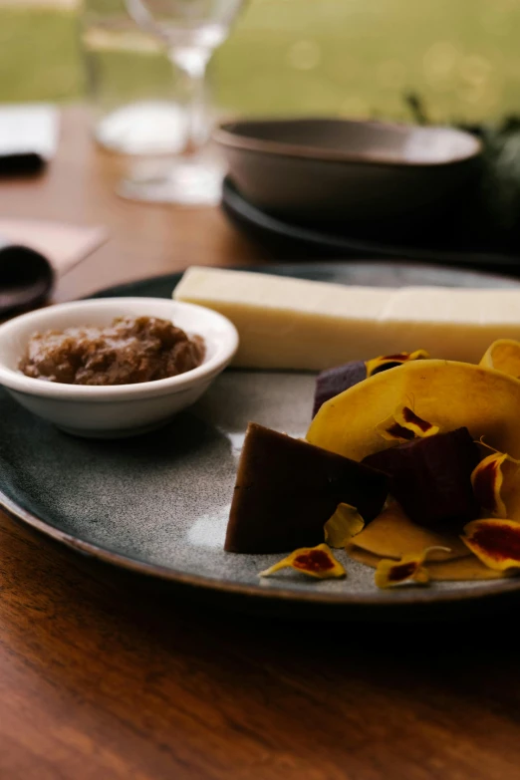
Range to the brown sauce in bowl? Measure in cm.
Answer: Depth: 42.5 centimetres.
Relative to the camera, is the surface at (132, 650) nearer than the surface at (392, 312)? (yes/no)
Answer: Yes
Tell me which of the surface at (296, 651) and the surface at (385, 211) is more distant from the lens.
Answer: The surface at (385, 211) sits farther back.
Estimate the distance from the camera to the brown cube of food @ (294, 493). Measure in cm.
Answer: Close to 36.6 centimetres.
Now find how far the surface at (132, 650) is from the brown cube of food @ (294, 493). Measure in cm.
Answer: The distance is about 6.3 centimetres.
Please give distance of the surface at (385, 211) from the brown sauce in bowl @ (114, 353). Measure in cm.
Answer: Best guess: 21.7 centimetres.
